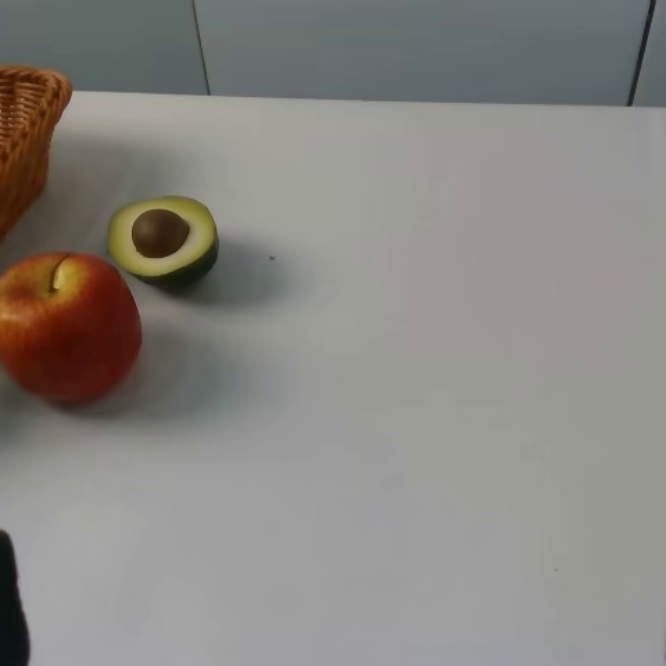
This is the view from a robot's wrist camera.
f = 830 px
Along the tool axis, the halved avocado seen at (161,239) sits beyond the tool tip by 385 mm.
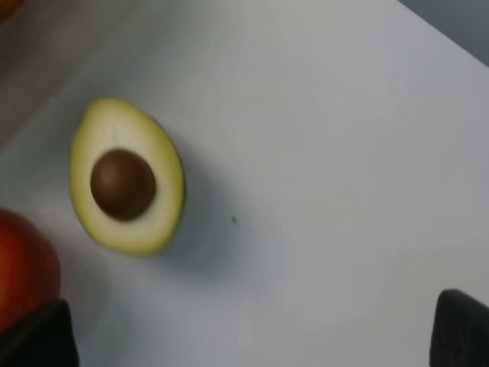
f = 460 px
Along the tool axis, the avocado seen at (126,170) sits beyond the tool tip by 121 mm.
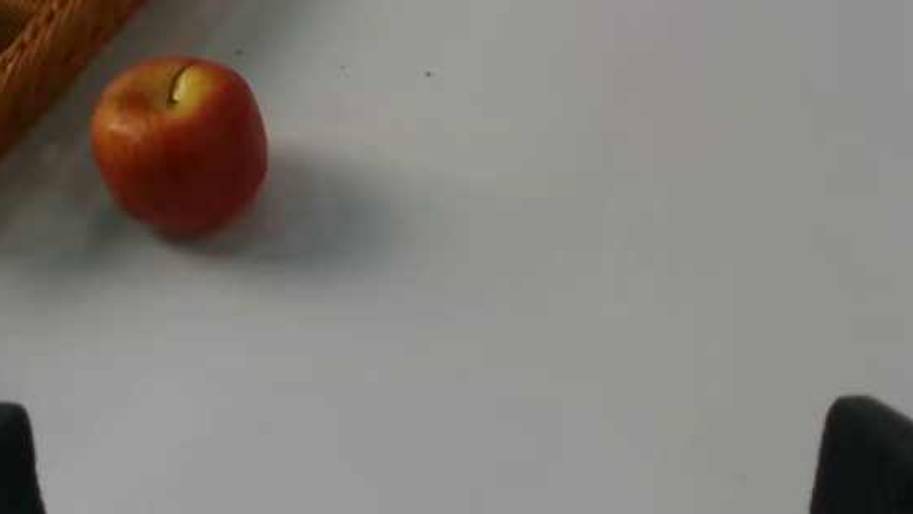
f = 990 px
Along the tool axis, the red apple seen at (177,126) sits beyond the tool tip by 314 mm.
